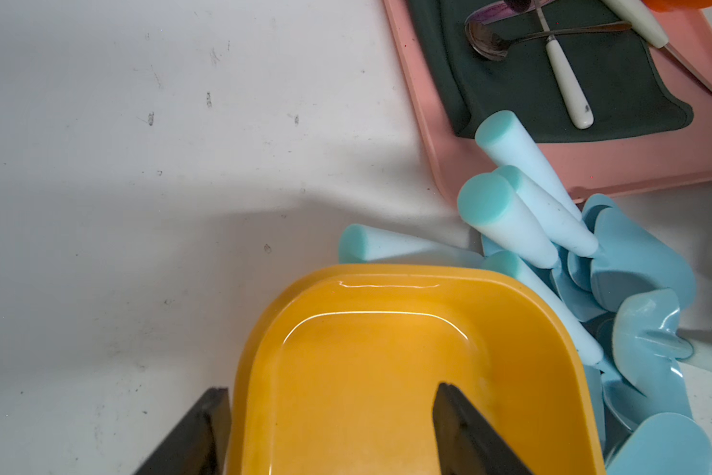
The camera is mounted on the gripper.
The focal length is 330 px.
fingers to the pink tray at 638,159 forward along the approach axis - 8.7 inches.
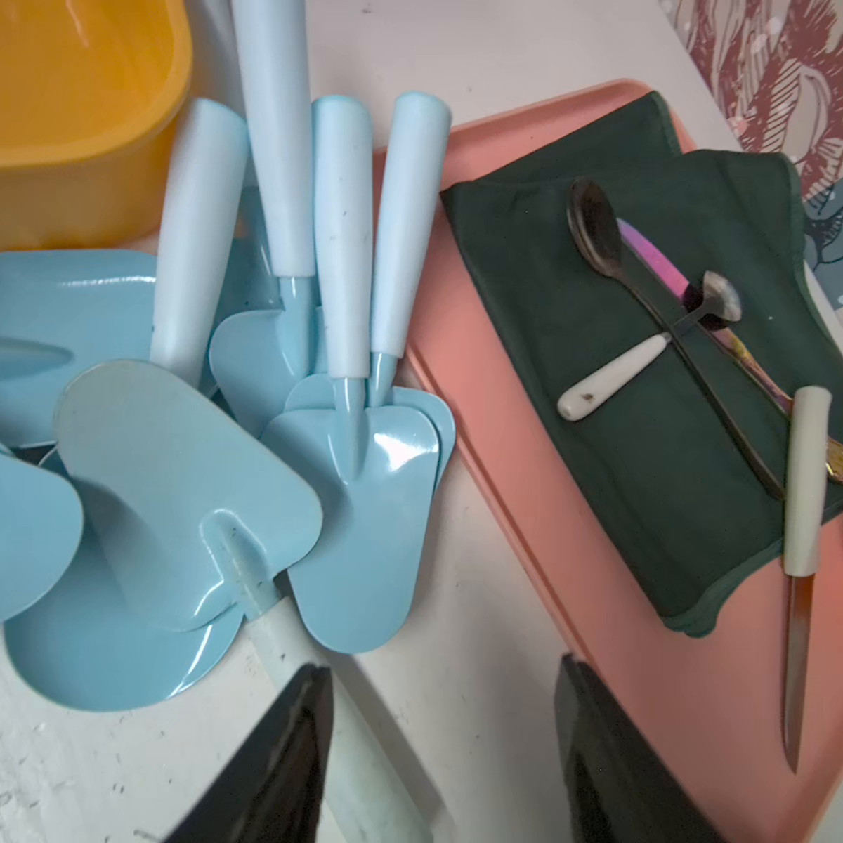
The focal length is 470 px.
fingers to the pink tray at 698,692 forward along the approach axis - 3.7 inches.
